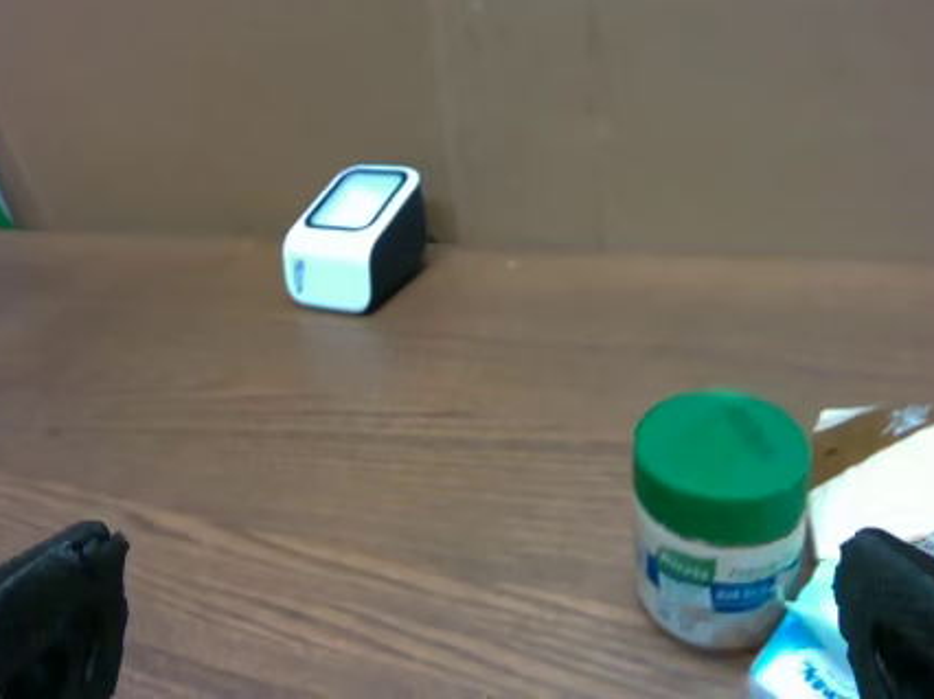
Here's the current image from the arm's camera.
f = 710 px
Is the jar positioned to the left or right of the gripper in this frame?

Going by the photo, right.

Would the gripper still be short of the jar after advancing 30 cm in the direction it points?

no

